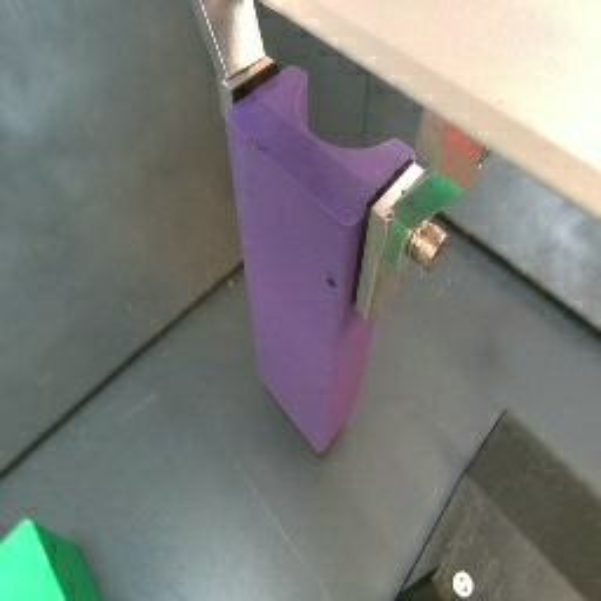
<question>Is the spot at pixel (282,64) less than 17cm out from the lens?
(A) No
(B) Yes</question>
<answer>A</answer>
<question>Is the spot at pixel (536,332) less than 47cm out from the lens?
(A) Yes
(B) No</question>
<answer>A</answer>
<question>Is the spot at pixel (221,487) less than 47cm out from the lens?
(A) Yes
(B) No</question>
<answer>A</answer>
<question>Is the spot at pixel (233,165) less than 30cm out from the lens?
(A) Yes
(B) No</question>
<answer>A</answer>
